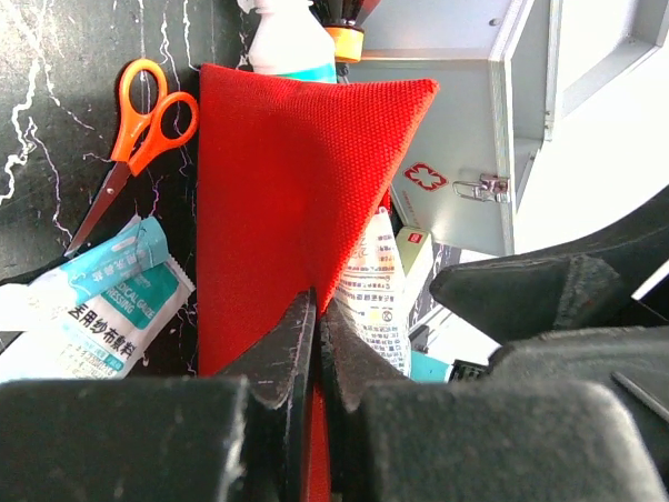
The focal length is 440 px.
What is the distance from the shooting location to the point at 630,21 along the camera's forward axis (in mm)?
486

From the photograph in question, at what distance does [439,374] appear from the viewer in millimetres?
501

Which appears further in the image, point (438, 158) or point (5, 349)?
point (438, 158)

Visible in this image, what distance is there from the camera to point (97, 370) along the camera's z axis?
0.650 feet

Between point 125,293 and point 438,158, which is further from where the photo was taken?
point 438,158

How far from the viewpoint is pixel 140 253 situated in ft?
0.648

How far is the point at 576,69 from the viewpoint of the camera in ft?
1.598

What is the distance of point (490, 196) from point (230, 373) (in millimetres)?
308

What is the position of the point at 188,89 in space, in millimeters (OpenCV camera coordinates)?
(-71, -79, 208)

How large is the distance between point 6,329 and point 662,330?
222 millimetres

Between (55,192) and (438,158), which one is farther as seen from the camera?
(438,158)

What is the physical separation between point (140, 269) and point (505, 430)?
0.650ft

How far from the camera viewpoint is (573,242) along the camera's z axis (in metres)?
0.186

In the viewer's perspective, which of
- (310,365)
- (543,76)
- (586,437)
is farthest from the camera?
(543,76)

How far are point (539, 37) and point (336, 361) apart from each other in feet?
1.331

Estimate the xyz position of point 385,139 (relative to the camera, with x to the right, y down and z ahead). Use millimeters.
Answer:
(14, -31, 121)

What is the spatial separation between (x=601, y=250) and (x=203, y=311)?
0.168m

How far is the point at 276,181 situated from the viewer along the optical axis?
14.8 centimetres

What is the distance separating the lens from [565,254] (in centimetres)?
17.6

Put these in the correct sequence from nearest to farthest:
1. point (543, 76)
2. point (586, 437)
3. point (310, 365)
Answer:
point (586, 437), point (310, 365), point (543, 76)

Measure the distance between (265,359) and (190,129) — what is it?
15.8 cm

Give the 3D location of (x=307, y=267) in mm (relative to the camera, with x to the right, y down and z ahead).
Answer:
(-9, 5, 137)

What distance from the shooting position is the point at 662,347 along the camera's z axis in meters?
0.126
